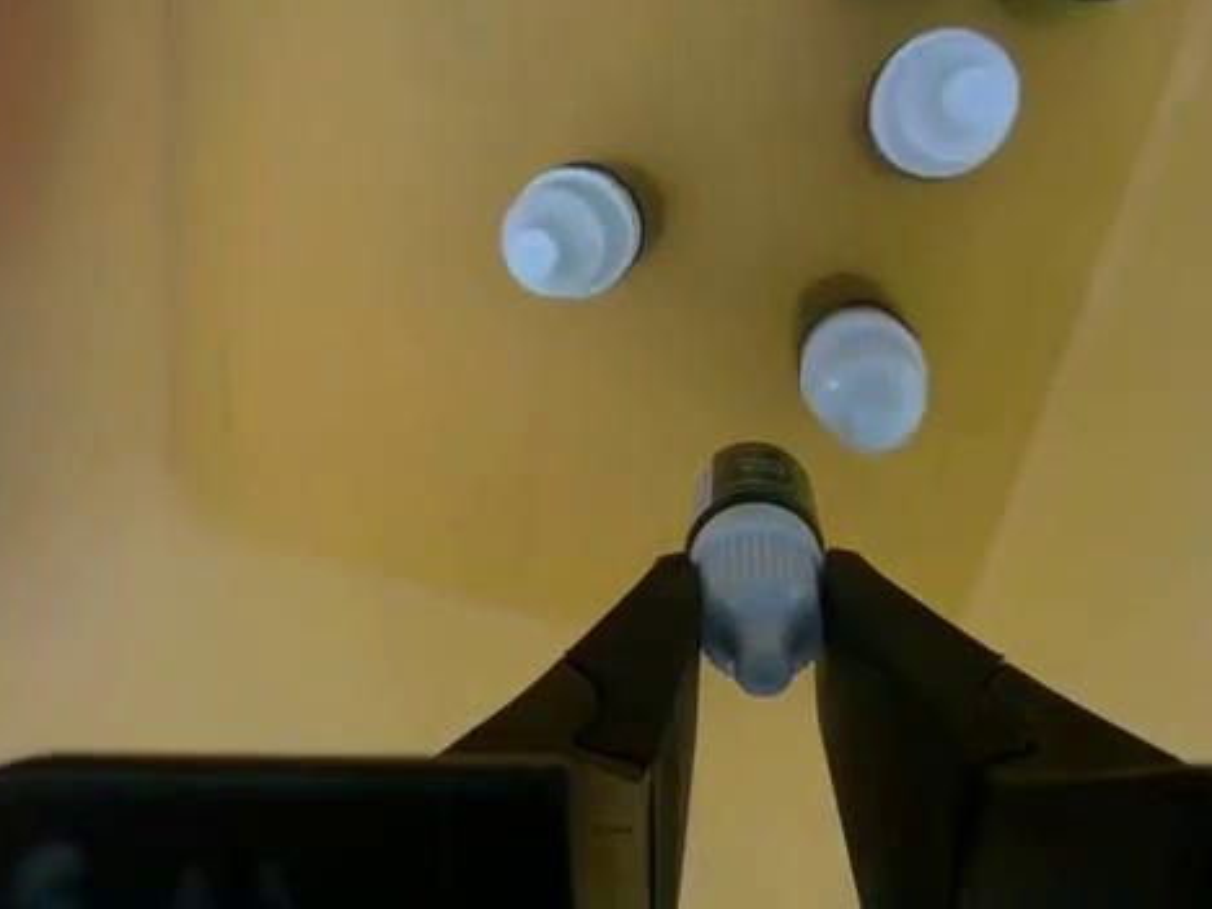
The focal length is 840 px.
* **the small bottle at (573, 226) width, estimated:** 2 cm
* **the small bottle at (573, 226) distance from lens:** 11 cm
